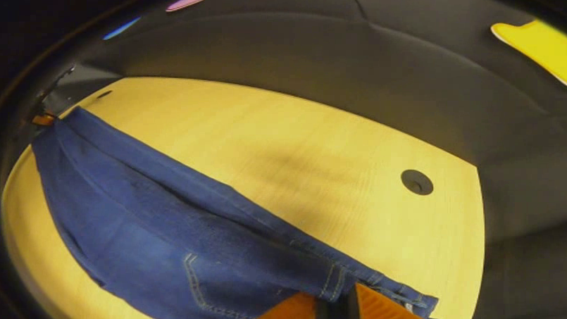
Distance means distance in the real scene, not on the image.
Between pixel 475,244 and pixel 413,230, the distance is 0.11 metres.
The range from the camera to pixel 287,154 is 0.30 metres.
Of the two, pixel 205,309 and pixel 444,248, the farther is pixel 444,248.
Pixel 339,201 has a depth from the camera of 0.25 metres.
The depth at pixel 413,230 is 0.22 metres.
Seen from the camera, pixel 475,244 lies at a depth of 0.20 metres.
The distance separating pixel 287,154 and pixel 339,201 is roughly 0.10 metres.
